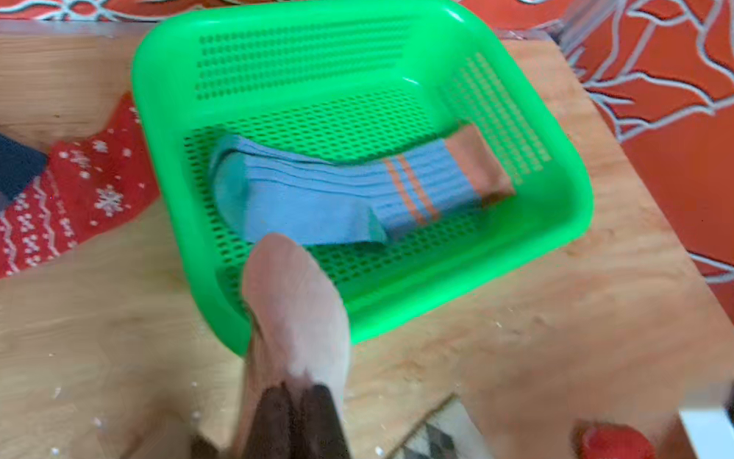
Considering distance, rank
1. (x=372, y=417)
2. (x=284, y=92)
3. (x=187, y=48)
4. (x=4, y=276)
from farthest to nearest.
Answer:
1. (x=284, y=92)
2. (x=372, y=417)
3. (x=187, y=48)
4. (x=4, y=276)

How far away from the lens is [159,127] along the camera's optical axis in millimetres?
317

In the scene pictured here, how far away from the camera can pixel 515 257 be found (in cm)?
40.9

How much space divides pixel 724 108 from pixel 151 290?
0.687 m

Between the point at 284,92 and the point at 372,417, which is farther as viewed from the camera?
the point at 284,92

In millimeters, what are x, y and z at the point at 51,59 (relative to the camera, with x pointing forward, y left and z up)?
(395, 286, 142)

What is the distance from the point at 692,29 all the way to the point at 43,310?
777 millimetres

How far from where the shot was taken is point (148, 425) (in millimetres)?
342

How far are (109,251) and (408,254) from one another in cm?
24.8

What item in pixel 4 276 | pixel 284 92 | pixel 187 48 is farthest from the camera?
pixel 284 92

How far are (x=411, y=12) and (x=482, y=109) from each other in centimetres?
12.3

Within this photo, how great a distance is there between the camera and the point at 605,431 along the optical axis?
49.5cm

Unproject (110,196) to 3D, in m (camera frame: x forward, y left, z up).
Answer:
(0.369, 0.203, 0.024)

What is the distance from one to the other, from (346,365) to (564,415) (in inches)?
17.24

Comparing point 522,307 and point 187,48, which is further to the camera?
point 522,307

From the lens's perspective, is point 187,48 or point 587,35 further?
point 587,35

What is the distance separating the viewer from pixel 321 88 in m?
0.502

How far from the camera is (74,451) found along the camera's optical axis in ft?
1.046

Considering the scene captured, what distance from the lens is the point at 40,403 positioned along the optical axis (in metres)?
0.317

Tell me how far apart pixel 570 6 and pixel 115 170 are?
0.680m

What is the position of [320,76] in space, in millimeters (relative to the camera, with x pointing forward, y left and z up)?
(497, 49, 150)

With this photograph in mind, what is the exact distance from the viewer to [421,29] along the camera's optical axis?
523 mm

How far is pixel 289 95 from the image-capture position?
18.91 inches
